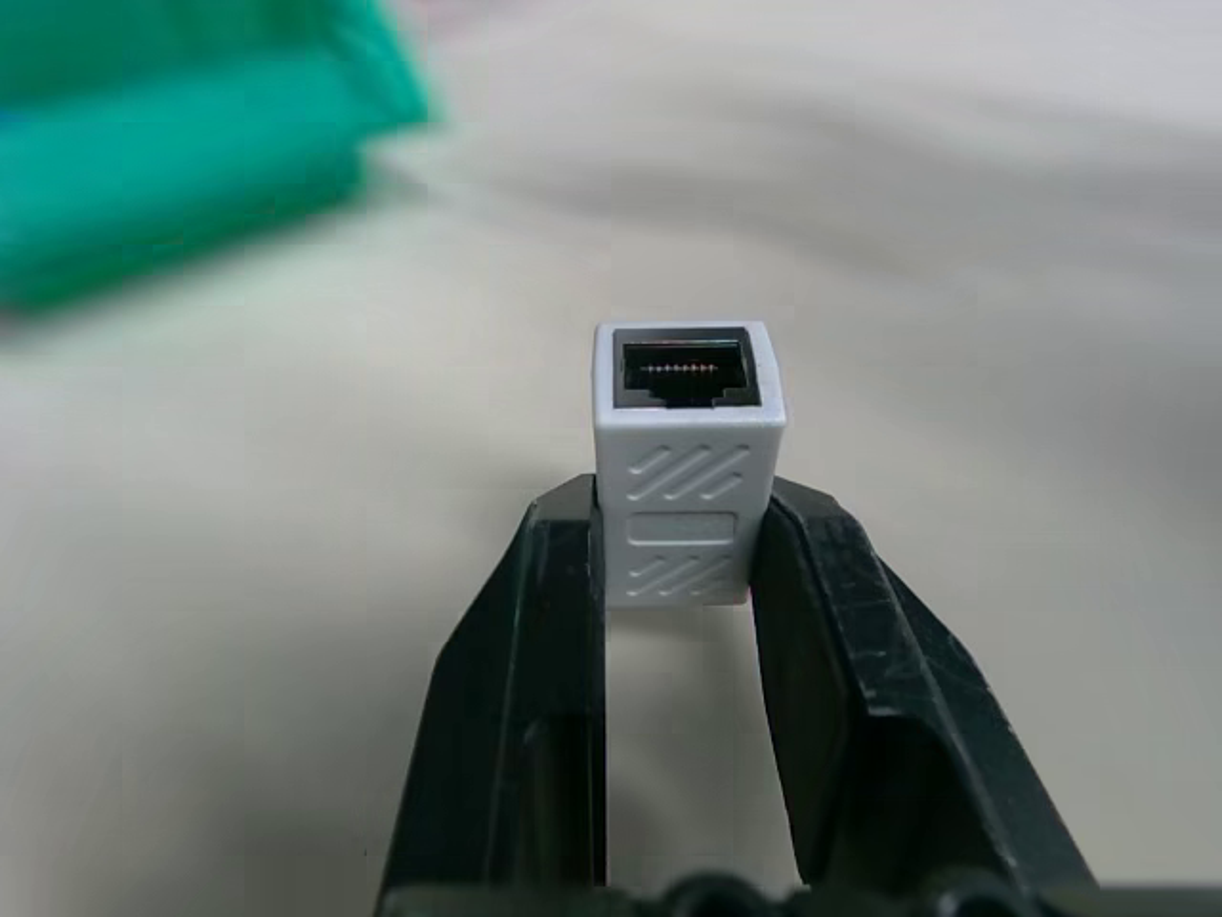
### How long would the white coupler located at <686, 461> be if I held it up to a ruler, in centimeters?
3.6 cm.

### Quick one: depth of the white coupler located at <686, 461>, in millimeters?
83 mm, roughly.

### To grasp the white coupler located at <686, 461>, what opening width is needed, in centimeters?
roughly 2.0 cm

